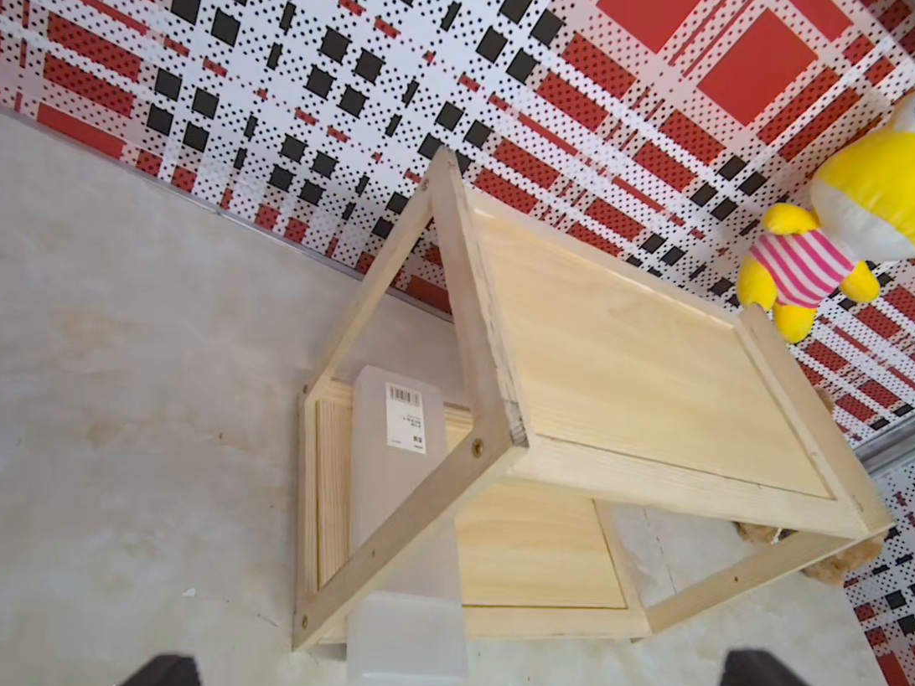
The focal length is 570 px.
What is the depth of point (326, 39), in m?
0.461
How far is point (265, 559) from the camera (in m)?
0.366
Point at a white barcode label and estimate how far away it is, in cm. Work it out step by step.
Position in the image: (407, 428)
Endpoints: (406, 388), (406, 449)
Size in pixels = 449 - 388 = 61 px
True size: about 4.8 cm
Distance from the camera = focal length * true size / size in pixels = 570 * 4.8 / 61 = 44.9 cm
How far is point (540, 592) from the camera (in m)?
0.448
